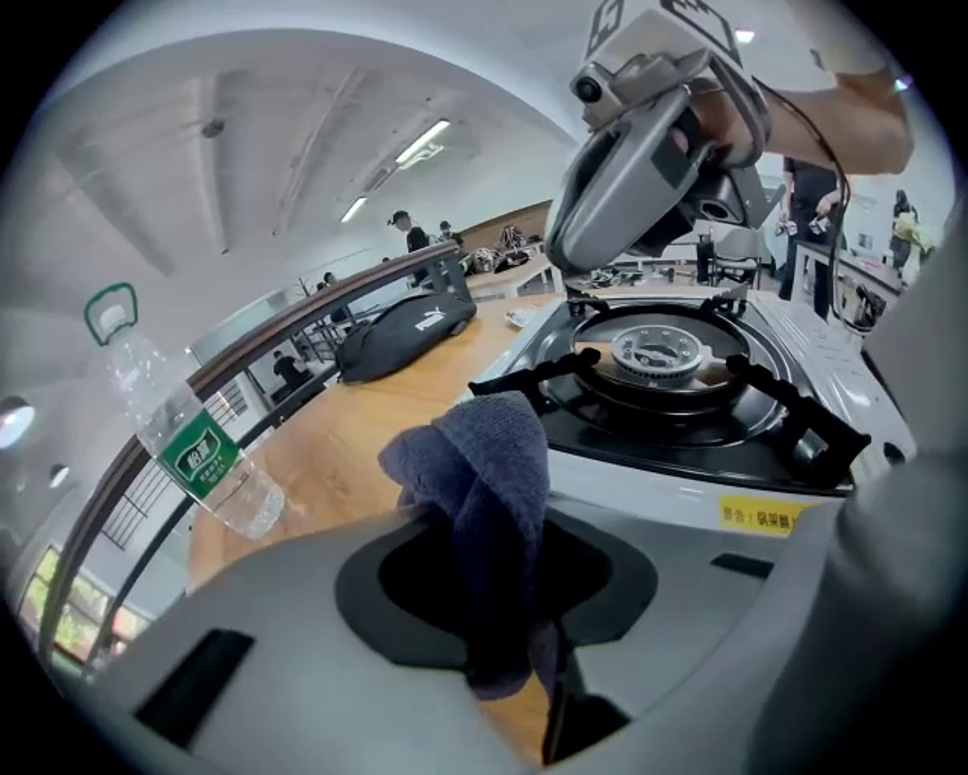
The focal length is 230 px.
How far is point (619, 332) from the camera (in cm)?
17.5
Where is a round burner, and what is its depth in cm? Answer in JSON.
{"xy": [660, 353], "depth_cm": 14.5}
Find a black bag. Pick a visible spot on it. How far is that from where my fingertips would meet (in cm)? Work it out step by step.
Where the fingertips would meet: at (500, 491), depth ~ 11.0 cm
Black bag: at (409, 329), depth ~ 46.7 cm
Forward = object depth - fingertip depth = 46.7 - 11.0 = 35.7 cm
Right of the fingertips ~ -17.1 cm
Down from the fingertips ~ -17.5 cm
Distance = sqrt(forward**2 + right**2 + down**2) = sqrt(35.7**2 + (-17.1)**2 + (-17.5)**2) = 43.3 cm
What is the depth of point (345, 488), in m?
0.234
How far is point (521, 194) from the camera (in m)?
3.245
